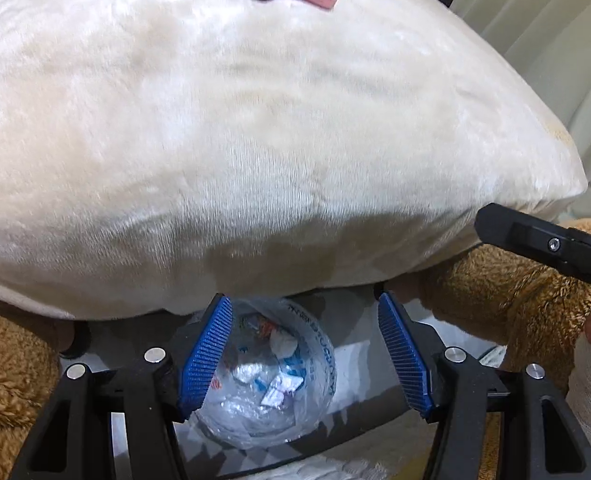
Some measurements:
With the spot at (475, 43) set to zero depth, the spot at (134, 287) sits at -346mm.
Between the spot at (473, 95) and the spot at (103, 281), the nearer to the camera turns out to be the spot at (103, 281).
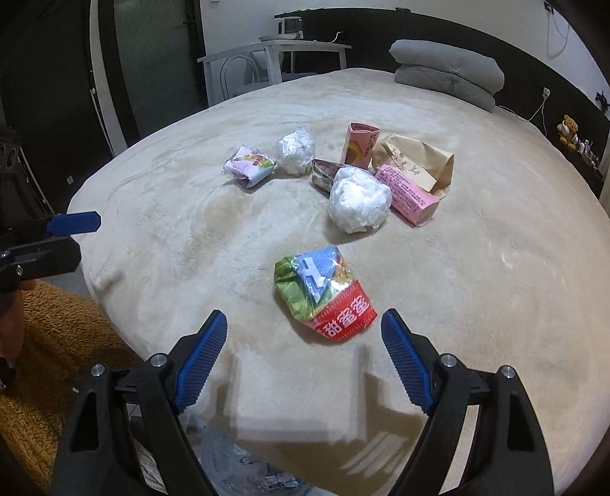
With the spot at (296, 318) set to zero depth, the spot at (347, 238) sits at 39mm.
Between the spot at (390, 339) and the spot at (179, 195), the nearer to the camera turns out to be the spot at (390, 339).
